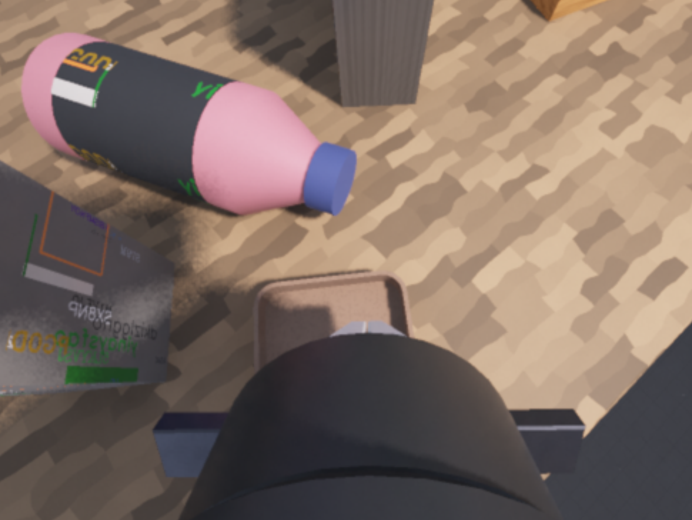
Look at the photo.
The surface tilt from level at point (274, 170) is 47°.
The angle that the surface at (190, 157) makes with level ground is 47°.
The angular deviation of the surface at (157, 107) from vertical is 73°.
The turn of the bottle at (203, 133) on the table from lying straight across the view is 21°.
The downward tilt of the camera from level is 72°.
